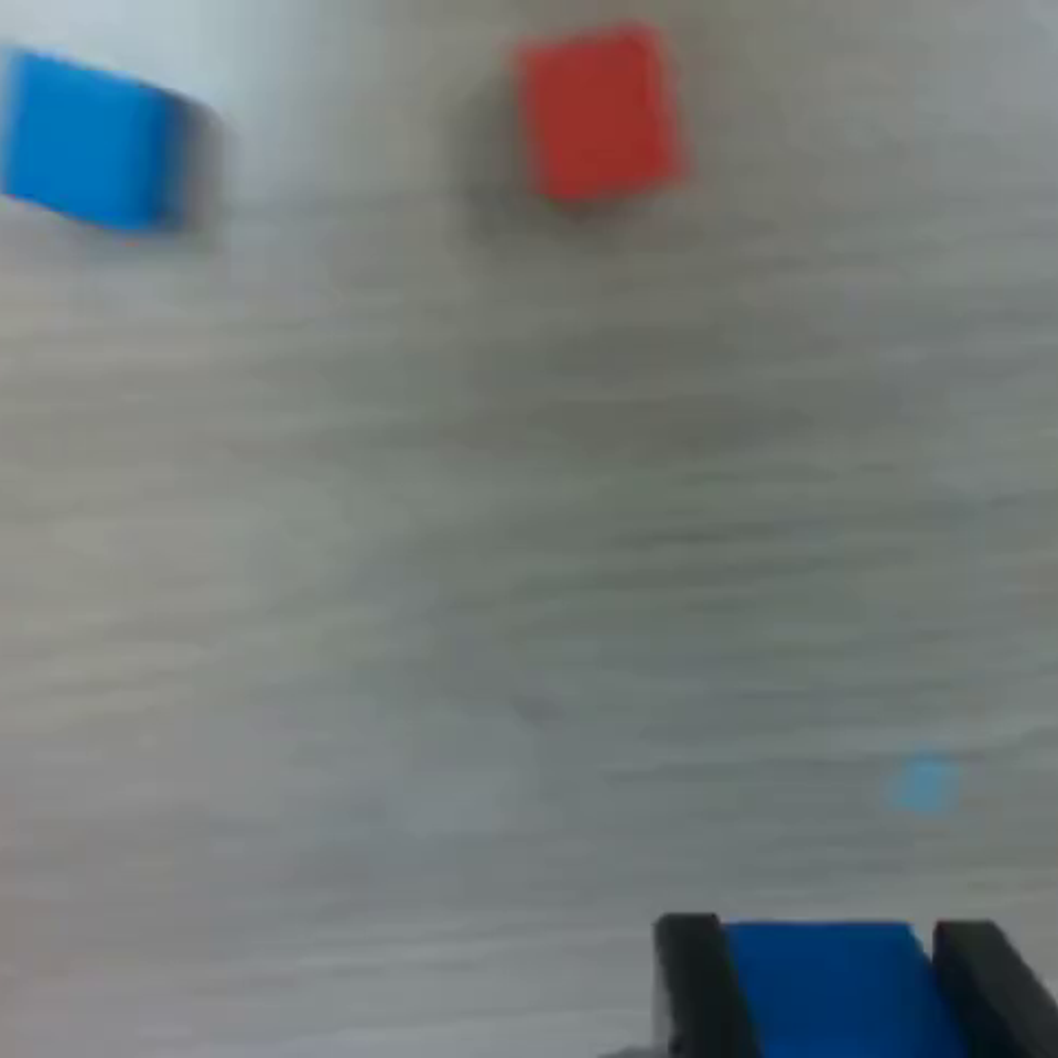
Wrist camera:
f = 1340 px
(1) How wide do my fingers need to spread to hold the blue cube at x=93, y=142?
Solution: Approximately 3.2 cm.
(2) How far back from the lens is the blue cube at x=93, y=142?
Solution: It's about 23.9 cm away.
